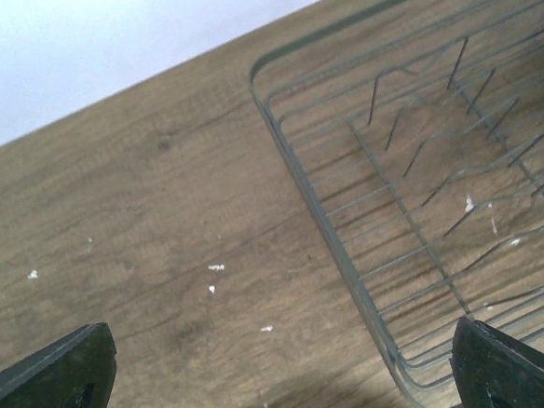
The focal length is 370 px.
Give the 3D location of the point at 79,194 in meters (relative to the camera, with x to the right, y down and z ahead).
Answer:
(-0.199, -0.010, 0.380)

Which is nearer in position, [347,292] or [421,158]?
[347,292]

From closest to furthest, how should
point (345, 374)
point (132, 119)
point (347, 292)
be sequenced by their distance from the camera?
1. point (345, 374)
2. point (347, 292)
3. point (132, 119)

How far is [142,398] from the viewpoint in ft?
1.00

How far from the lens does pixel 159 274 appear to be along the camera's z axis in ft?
1.11

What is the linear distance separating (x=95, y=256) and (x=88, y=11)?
0.22m

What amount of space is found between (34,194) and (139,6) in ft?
0.72

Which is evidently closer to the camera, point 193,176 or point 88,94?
point 193,176

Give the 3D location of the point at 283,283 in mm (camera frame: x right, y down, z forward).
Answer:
(10, 70, 320)

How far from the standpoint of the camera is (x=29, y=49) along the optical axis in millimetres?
337

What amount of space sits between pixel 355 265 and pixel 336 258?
0.057 ft

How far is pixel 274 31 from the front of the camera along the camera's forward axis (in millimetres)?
418

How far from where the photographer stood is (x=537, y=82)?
34.8cm

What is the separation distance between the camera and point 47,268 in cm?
35.7

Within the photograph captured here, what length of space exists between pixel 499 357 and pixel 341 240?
0.25m

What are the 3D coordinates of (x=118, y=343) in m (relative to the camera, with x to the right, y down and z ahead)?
(-0.136, 0.124, 0.323)

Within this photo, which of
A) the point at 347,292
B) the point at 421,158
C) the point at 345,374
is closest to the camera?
the point at 345,374

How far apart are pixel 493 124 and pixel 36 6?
1.370 feet

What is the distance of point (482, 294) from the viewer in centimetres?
29.4

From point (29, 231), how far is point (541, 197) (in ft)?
1.61

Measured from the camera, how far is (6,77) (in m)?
0.35

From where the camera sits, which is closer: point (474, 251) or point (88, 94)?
point (474, 251)

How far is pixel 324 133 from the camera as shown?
36.4 cm
